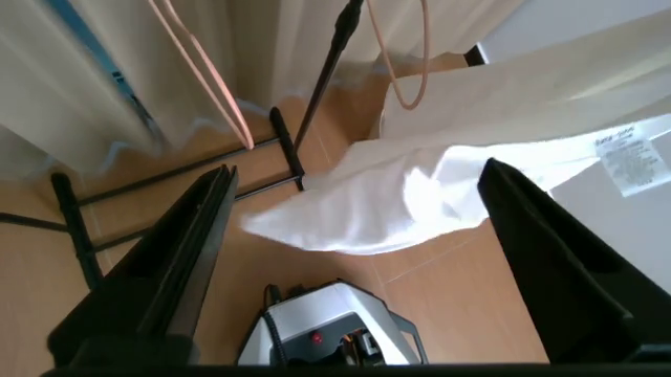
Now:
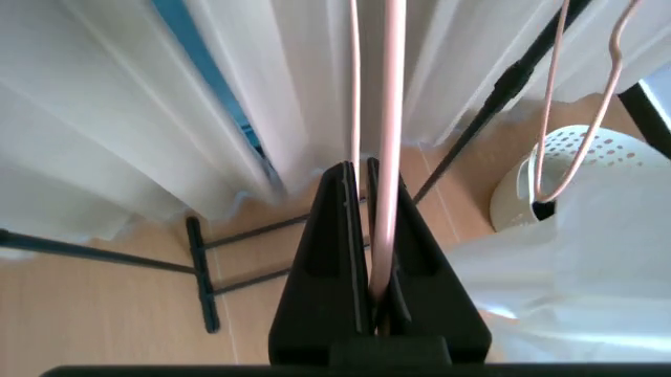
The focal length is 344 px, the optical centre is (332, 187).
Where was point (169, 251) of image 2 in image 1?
[34, 209]
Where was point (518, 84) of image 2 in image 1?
[350, 25]
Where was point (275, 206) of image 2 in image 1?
[156, 157]
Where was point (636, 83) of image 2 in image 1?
[475, 45]
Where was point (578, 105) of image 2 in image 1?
[435, 61]
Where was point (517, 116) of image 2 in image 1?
[386, 70]
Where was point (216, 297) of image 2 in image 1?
[97, 254]
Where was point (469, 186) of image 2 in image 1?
[346, 133]
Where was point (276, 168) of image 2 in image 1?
[154, 117]
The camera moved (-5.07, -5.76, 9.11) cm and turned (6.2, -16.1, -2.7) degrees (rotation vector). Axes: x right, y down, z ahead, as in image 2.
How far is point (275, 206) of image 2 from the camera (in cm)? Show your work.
In image 1: (156, 157)
Lens distortion: small
Corrected for the turn = (156, 157) rotated by (-6.2, 16.1, 2.7) degrees = (266, 190)
Disparity in y = 190 − 206 = -16 px
Pixels from centre = 190 − 187 = 3 px
Depth = (focal length × move down − pixels from centre × move ahead) ÷ disparity = (344 × (-5.76) − 3 × 9.11) ÷ (-16) = (-1981.44 − 27.33) ÷ (-16) = -2008.77 ÷ (-16) = 125.5 cm
